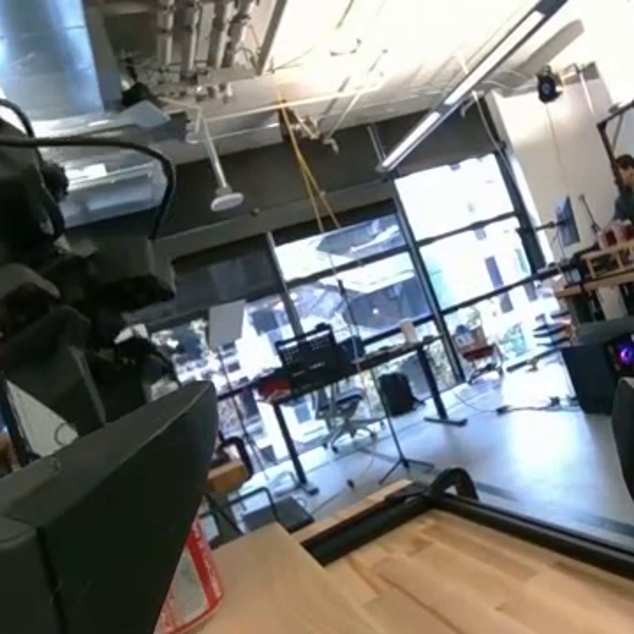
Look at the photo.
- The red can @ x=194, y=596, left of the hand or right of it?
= left
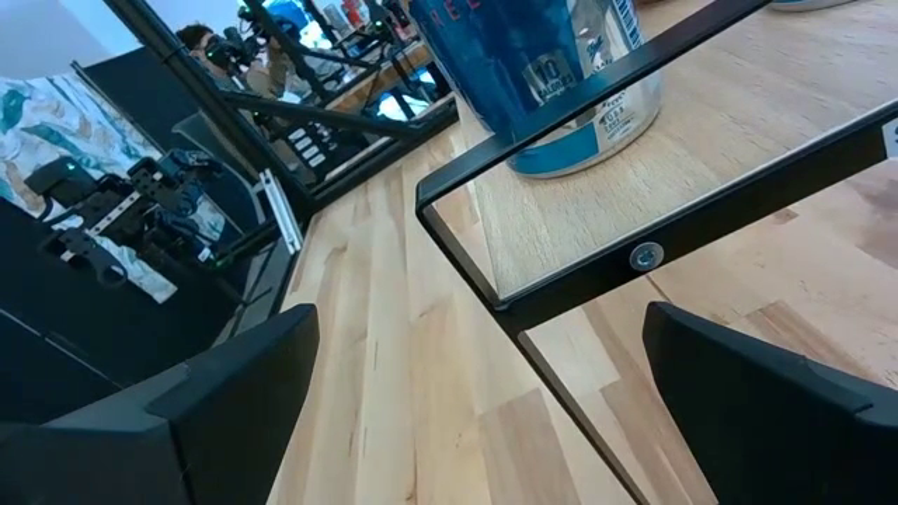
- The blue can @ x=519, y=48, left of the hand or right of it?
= right
